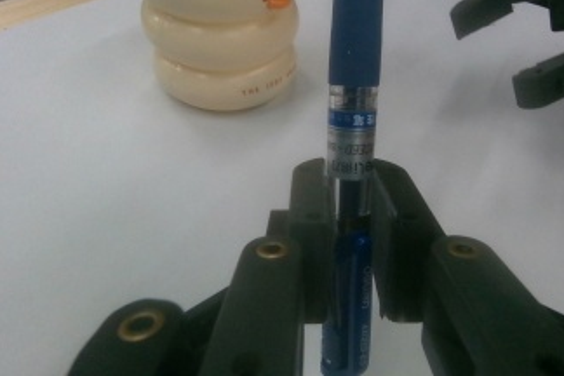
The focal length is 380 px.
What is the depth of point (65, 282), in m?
0.17
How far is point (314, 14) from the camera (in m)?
0.37
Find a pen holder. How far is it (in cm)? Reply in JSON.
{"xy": [218, 7], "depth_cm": 20.3}
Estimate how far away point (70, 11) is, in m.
0.34
